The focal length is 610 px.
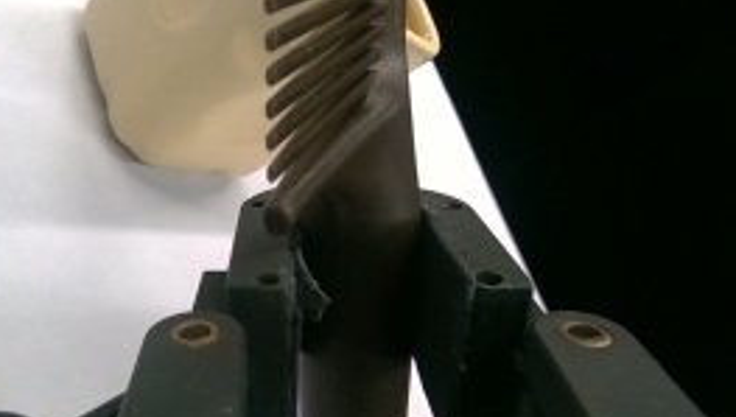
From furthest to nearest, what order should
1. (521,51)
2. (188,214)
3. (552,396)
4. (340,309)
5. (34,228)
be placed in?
(521,51), (188,214), (34,228), (340,309), (552,396)

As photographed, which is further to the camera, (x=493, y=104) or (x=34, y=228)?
(x=493, y=104)

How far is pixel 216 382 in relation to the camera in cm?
5.8

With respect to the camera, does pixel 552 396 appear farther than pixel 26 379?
No

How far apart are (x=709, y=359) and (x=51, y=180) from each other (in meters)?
1.139

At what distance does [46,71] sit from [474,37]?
1197 millimetres

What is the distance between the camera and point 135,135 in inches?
8.54

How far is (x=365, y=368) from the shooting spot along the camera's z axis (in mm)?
88

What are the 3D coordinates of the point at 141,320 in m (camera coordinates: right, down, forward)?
(-0.079, 0.039, 0.202)

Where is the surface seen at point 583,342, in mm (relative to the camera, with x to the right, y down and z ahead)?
(25, 16, 75)

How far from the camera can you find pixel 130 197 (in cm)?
22.3

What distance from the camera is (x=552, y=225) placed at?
1.232 metres

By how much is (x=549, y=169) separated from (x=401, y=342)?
120.8 centimetres

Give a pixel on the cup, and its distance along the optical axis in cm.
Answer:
(186, 51), 20.0 cm

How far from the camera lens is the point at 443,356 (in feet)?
0.281

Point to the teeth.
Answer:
(326, 34)

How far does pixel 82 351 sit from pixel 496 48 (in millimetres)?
1232

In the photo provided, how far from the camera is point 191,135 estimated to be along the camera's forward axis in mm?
216

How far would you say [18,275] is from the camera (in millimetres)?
171
